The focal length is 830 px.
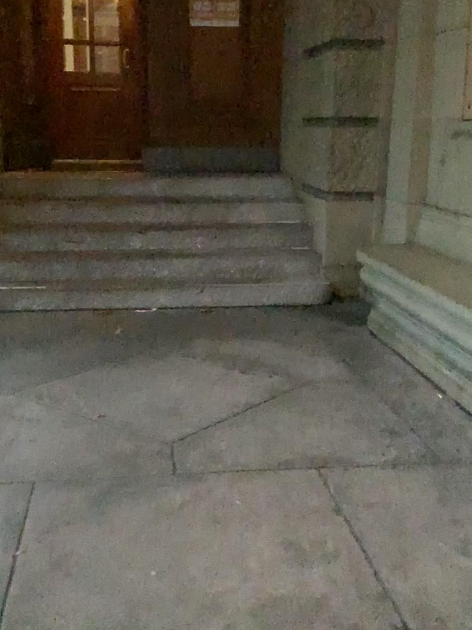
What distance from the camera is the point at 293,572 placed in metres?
2.32

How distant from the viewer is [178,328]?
16.2 ft

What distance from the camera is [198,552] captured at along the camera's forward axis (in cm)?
241

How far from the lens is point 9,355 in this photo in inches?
172

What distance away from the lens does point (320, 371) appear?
4150 mm

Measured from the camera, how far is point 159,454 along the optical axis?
3.11 metres

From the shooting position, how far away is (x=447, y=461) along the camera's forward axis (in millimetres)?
3086

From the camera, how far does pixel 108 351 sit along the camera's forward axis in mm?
4442

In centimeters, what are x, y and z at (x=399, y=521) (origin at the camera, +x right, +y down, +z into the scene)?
(51, 64, 263)

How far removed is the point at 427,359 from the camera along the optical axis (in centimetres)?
418

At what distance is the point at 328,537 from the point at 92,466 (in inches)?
36.8

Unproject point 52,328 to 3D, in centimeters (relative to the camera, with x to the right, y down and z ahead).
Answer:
(-108, 8, 489)

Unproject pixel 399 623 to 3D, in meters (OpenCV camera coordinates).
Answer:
(0.40, 0.76, 2.10)
